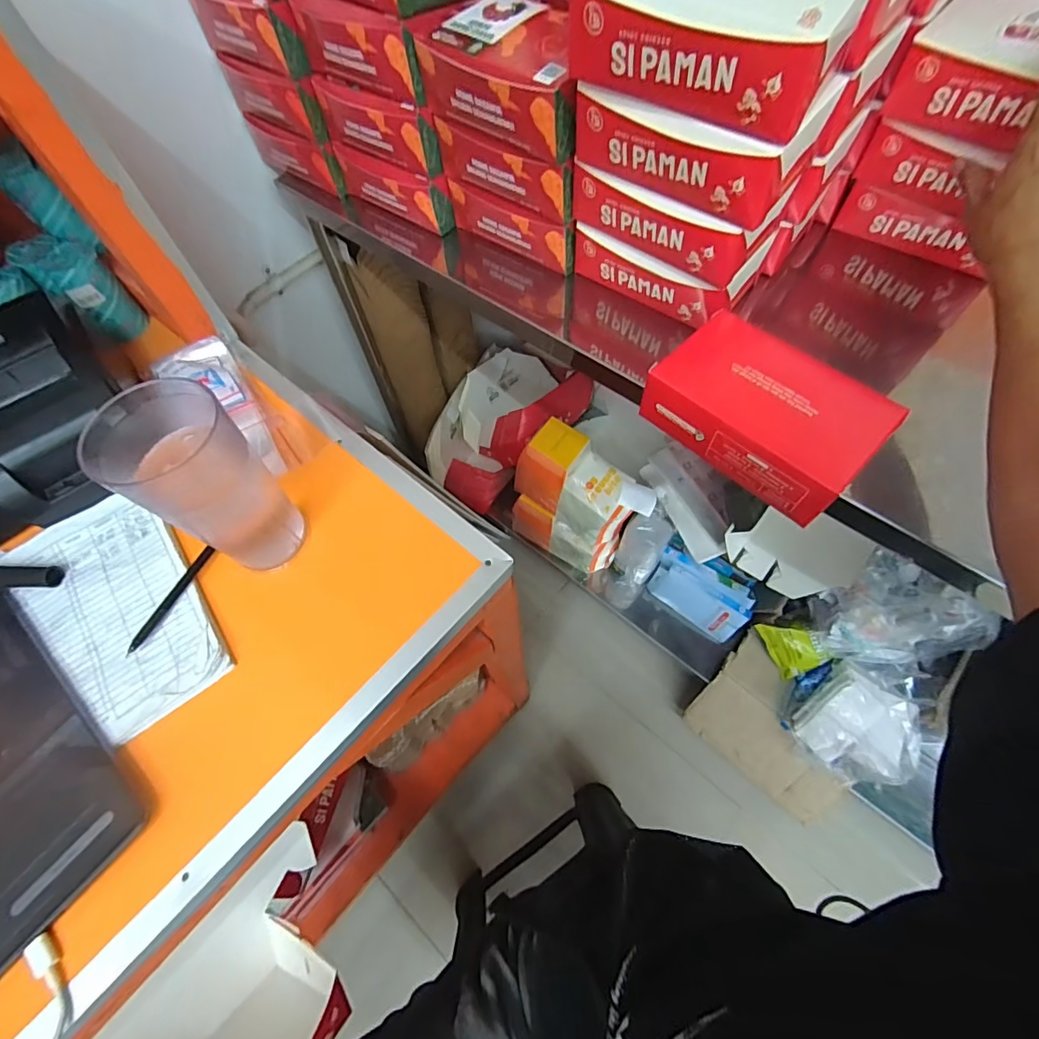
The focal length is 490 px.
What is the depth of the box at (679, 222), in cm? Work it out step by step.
Edges: (574, 194), (778, 225)
Real span ≈ 19.8 cm
Span in the image = √((778 - 574)² + (225 - 194)²) = 206 px
Depth = focal length × real span / span in the image = 490 × 19.8 / 206 = 47.1 cm
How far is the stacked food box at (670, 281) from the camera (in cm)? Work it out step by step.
Edges: (575, 263), (761, 272)
Real span ≈ 20.2 cm
Span in the image = √((761 - 575)² + (272 - 263)²) = 186 px
Depth = focal length × real span / span in the image = 490 × 20.2 / 186 = 53.2 cm
